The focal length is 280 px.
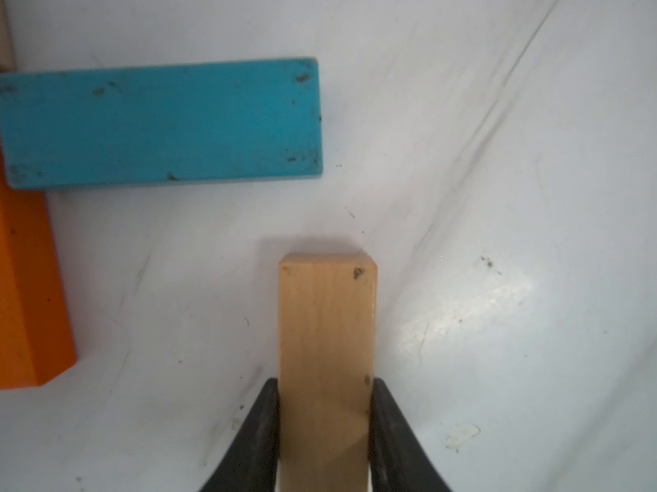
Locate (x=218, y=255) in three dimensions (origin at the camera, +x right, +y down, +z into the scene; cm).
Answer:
(-3.7, 0.3, 9.2)

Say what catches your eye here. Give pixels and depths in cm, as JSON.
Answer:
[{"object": "teal block", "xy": [160, 123], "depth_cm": 7.3}, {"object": "marble desk", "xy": [531, 170], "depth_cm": 9.0}]

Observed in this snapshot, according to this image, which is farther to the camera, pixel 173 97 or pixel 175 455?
pixel 175 455

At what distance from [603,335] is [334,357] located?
0.10 meters

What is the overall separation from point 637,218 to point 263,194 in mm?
124

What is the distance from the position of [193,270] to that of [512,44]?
12.2 centimetres

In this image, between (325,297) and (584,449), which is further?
(584,449)

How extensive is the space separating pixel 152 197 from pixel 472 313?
11.4 cm

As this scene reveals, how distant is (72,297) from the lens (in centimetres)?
9.4

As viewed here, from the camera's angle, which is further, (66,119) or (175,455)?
(175,455)

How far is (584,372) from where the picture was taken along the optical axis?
10.1 centimetres

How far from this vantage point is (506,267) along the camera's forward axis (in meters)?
0.10

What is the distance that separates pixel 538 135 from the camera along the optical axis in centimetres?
8.9

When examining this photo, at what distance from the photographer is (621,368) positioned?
0.330 ft

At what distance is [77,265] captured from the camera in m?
0.09

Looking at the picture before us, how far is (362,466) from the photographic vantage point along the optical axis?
0.08 metres

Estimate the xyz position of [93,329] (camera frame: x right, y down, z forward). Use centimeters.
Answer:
(-8.2, 2.7, 9.6)

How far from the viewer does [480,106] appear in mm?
87
